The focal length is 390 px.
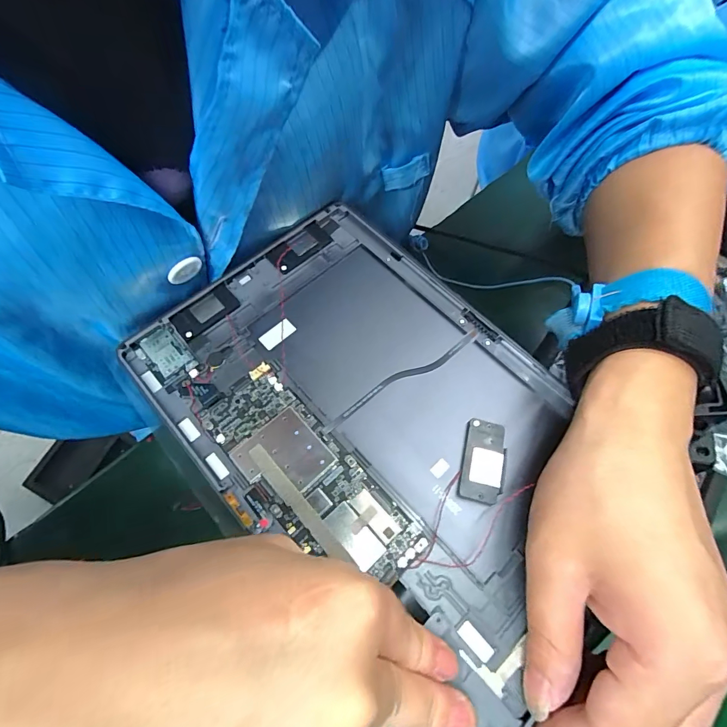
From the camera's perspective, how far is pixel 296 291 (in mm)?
239

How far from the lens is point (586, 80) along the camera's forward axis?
208mm

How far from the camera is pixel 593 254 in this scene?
0.22 m

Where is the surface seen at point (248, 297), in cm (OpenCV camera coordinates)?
(-6.9, -3.9, 23.6)

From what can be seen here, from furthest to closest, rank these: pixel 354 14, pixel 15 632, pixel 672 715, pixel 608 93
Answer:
pixel 608 93 > pixel 354 14 > pixel 672 715 > pixel 15 632

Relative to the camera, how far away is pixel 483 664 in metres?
0.16

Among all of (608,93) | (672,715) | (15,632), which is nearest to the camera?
(15,632)

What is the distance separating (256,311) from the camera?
232mm

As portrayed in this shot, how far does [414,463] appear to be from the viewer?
0.651ft

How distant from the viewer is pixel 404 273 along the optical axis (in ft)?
0.80

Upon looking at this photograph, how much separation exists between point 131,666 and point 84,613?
0.02 meters

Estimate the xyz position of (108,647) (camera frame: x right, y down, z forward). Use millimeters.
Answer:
(-58, 65, 90)

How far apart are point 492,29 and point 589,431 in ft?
0.67

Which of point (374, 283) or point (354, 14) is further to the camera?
point (374, 283)

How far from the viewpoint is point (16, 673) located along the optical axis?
0.276 feet

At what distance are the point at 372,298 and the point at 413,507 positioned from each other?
123mm

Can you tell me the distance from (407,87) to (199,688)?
0.898ft

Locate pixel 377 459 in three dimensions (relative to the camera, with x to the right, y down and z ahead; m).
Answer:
(0.007, 0.048, 0.197)

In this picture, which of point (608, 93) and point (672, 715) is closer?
point (672, 715)

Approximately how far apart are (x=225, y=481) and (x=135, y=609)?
0.311 feet

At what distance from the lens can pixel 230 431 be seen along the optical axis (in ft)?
0.66

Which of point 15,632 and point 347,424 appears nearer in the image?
point 15,632

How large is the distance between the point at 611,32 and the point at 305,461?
26.1cm
